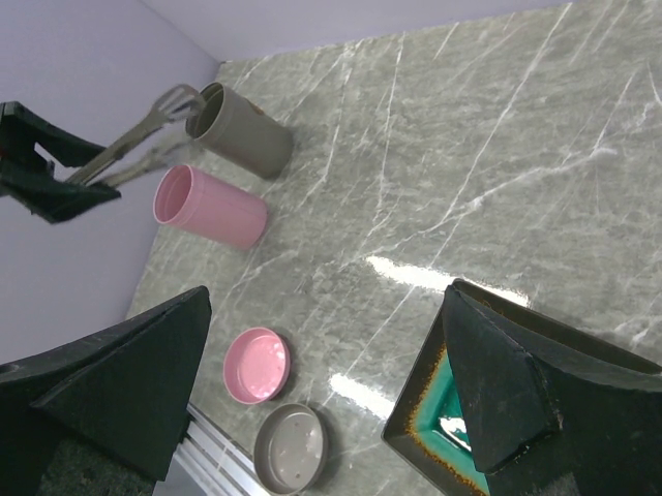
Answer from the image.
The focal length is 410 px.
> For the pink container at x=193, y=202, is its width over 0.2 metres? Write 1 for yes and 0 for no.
0
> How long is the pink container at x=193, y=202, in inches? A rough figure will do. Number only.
7
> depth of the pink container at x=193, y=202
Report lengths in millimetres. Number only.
616
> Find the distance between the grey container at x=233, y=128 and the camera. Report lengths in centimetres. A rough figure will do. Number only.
64
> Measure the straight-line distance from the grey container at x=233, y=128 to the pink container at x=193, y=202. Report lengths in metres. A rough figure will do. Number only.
0.13
